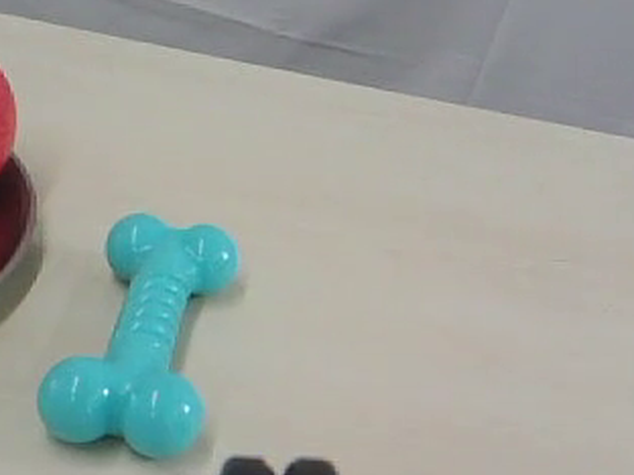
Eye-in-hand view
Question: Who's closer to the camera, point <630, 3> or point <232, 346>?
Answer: point <232, 346>

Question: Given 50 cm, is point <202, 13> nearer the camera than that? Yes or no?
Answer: no

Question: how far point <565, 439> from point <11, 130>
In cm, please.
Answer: 27.8 cm

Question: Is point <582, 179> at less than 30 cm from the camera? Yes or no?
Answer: no

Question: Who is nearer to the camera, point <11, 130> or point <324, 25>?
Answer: point <11, 130>

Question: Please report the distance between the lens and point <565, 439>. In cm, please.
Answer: 41.1 cm

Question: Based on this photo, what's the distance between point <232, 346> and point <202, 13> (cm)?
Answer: 70.1 cm

